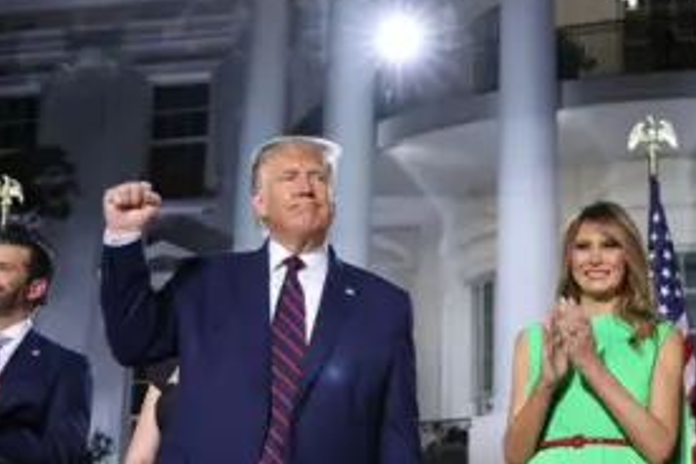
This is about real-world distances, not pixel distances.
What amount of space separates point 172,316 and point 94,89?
2190 centimetres

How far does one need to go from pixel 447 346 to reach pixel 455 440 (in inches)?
114

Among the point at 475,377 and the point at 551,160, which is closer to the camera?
the point at 551,160

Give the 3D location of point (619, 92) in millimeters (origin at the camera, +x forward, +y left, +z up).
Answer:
(18476, -3410, 1761)

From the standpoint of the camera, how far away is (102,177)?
24.9 m

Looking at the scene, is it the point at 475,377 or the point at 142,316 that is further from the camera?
the point at 475,377

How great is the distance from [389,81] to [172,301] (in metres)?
17.4

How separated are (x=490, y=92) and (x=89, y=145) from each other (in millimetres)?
8596

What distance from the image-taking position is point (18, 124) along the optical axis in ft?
85.4

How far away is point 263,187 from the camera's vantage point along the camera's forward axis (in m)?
4.01

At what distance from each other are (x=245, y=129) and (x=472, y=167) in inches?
139

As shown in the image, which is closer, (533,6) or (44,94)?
(533,6)

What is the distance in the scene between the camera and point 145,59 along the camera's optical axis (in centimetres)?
2552

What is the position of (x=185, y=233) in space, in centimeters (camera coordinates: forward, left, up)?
(2438, 268, -2)

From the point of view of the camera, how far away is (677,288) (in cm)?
1221

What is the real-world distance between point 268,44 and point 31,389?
57.5 ft

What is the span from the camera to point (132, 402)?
24142mm

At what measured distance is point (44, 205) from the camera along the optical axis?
24.4 m

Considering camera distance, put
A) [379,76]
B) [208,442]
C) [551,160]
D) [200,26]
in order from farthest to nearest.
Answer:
1. [200,26]
2. [379,76]
3. [551,160]
4. [208,442]

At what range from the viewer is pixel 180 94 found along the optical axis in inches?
1009

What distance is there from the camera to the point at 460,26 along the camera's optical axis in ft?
72.4

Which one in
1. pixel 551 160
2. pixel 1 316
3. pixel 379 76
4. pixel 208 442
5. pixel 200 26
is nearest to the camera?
pixel 208 442

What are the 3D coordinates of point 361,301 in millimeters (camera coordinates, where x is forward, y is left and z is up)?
(4029, -38, -189)
